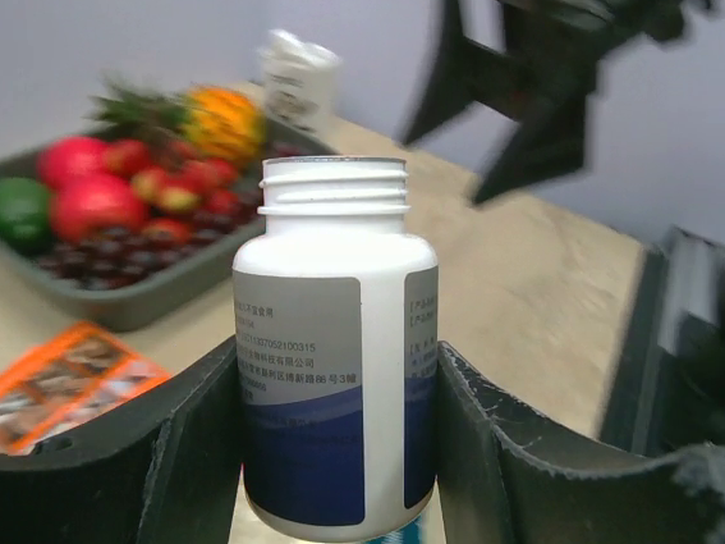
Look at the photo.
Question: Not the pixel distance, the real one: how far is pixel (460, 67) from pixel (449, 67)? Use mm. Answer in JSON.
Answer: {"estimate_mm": 11}

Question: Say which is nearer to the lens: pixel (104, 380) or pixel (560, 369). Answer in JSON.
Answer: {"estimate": "pixel (104, 380)"}

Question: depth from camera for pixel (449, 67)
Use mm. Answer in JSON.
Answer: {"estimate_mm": 362}

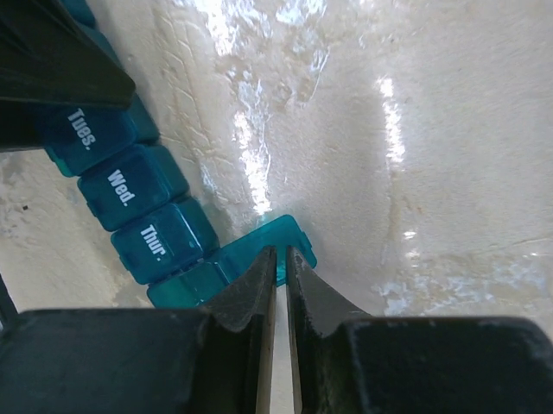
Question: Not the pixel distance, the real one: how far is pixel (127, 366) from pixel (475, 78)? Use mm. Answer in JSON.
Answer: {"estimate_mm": 154}

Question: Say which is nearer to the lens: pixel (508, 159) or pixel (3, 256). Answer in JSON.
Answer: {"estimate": "pixel (508, 159)"}

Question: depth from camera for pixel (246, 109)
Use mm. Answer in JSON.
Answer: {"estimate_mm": 154}

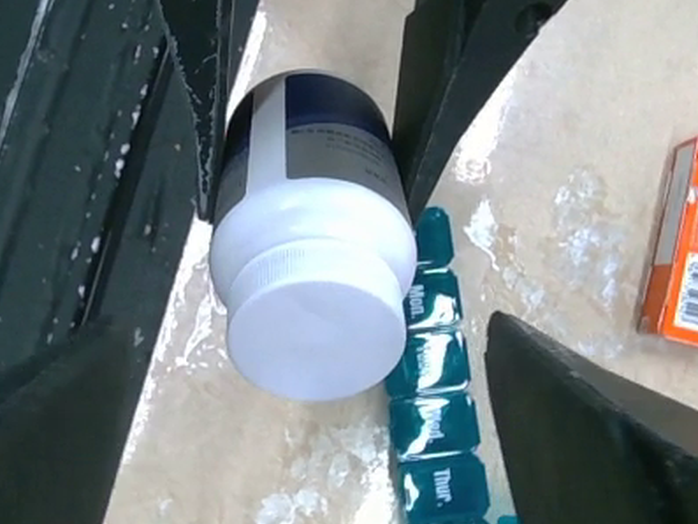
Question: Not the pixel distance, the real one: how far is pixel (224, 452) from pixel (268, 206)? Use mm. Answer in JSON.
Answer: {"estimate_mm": 217}

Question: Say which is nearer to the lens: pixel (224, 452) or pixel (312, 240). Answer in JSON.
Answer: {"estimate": "pixel (312, 240)"}

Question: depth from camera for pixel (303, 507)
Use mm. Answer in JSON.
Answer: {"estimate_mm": 337}

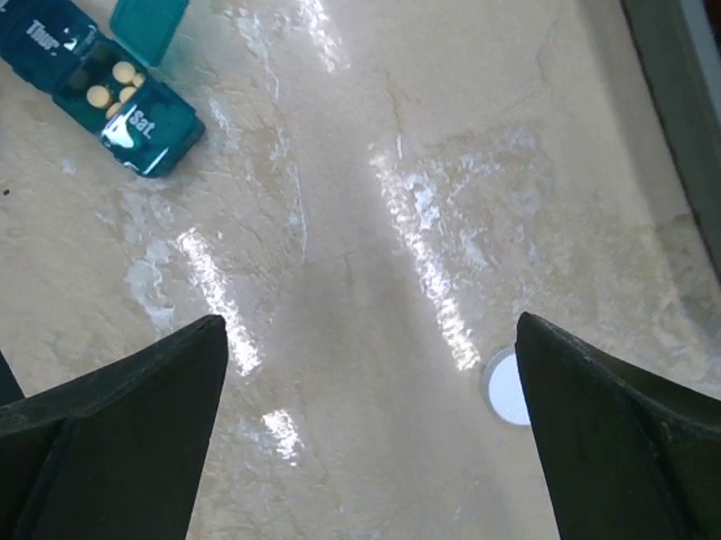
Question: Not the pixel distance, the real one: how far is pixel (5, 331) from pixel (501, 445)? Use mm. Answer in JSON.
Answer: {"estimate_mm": 261}

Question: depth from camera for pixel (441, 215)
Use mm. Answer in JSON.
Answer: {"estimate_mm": 264}

